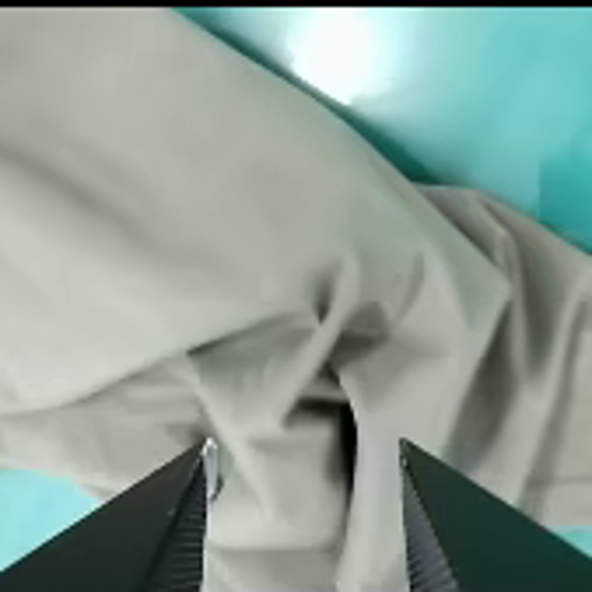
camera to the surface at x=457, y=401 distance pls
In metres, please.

0.297 m

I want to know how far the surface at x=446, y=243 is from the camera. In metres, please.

0.289 m

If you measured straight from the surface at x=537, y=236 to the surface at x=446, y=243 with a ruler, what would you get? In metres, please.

0.032 m

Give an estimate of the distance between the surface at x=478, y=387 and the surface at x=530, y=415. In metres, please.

0.022 m

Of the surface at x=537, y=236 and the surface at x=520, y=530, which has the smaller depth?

the surface at x=520, y=530

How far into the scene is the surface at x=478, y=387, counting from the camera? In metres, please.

0.298 m

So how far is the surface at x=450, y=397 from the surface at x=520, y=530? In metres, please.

0.178 m

